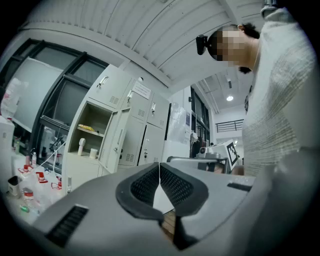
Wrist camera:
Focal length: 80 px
measured depth of point (202, 162): 12.7 cm
distance from camera to point (186, 148): 114.7 cm
proximity winner point (135, 72) vs point (160, 83): Point (135, 72)
closer to viewer point (145, 135) vs point (225, 115): Point (145, 135)
